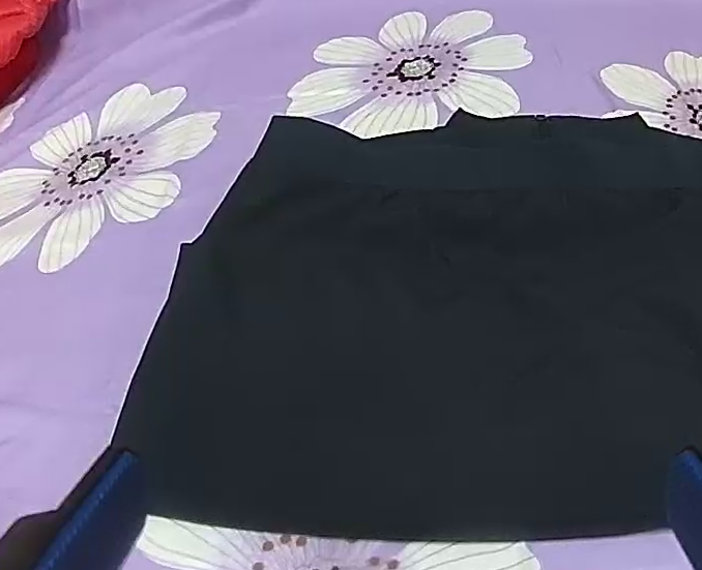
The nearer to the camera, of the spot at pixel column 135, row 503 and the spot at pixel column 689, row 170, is the spot at pixel column 135, row 503.
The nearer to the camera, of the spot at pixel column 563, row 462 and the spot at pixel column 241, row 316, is the spot at pixel column 563, row 462.
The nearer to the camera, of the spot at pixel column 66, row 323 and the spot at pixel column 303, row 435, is the spot at pixel column 303, row 435.
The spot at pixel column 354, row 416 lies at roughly 36.9 centimetres from the camera.
